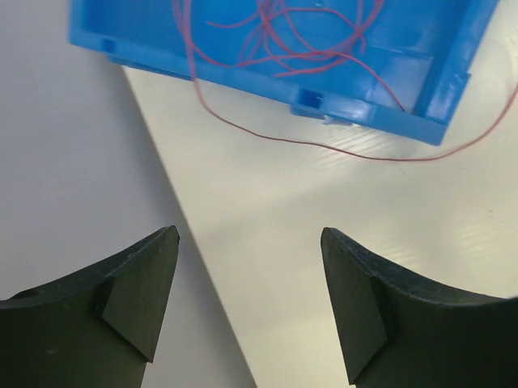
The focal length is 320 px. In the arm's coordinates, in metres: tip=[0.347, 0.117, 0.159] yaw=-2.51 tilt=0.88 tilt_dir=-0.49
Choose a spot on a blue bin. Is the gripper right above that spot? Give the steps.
Blue bin: at (423, 42)
Where the gripper would land: (327, 199)
Offset right in the picture ≈ 0.067 m
Offset up in the picture ≈ 0.116 m
Picture right, in the arm's axes = (cos(yaw), sin(yaw)) = (cos(-2.51), sin(-2.51)) = (-0.807, -0.590)
Picture up, in the arm's axes = (-sin(yaw), cos(yaw)) = (0.590, -0.807)
Move = offset right × picture right + offset up × picture up = 0.067 × (-0.807, -0.590) + 0.116 × (0.590, -0.807) = (0.014, -0.133) m
Target = tip + move = (0.347, 0.117) + (0.014, -0.133) = (0.361, -0.016) m
Length of the move = √(0.014² + (-0.133)²) = 0.134 m
Lined up (within 0.02 m)? 0.134 ≥ 0.02, so no
